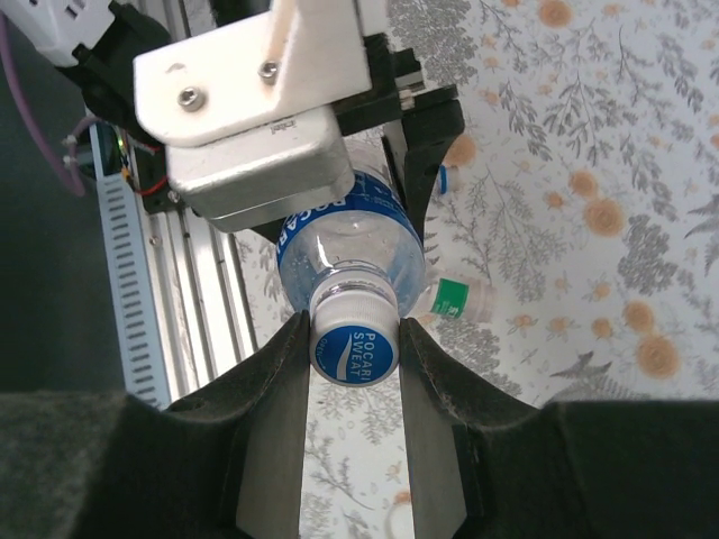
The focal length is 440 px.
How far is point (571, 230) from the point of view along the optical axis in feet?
1.503

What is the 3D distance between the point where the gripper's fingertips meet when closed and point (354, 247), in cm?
3.4

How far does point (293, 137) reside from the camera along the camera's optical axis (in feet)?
0.329

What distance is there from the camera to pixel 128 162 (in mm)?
491

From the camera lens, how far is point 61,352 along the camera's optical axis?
0.440 meters

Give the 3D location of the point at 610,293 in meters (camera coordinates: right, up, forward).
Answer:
(0.250, -0.026, 0.441)

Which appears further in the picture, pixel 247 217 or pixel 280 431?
pixel 247 217

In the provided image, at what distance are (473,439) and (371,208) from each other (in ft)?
0.428

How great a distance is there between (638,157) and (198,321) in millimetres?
499

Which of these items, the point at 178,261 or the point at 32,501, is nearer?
the point at 32,501

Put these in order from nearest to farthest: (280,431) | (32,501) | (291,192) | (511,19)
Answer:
(32,501) → (280,431) → (291,192) → (511,19)

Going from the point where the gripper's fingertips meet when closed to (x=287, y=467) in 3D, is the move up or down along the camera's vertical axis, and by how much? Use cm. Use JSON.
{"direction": "down", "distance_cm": 2.6}

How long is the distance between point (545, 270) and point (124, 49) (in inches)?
16.97

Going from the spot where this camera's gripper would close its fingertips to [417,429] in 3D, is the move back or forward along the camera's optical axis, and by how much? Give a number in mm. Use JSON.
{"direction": "back", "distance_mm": 44}

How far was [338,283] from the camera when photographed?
151 millimetres

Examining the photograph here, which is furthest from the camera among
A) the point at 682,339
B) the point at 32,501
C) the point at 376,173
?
the point at 682,339

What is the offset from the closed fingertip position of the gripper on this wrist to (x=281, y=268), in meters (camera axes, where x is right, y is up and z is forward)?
(-0.033, 0.019, 0.041)

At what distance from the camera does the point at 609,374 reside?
16.59 inches

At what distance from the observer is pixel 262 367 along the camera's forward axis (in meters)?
0.096

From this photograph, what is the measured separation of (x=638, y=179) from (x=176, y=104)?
0.504m

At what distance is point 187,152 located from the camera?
10.3 cm

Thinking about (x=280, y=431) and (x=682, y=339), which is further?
(x=682, y=339)

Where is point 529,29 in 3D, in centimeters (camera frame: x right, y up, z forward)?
(20.0, 28.4, 52.1)

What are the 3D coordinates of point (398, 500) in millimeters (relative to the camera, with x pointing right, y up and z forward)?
(33, -211, 399)

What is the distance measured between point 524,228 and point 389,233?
327 millimetres

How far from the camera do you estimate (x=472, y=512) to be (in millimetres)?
63
